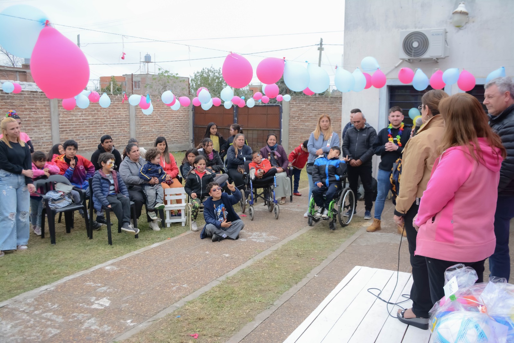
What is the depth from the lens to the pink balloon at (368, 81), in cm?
860.2
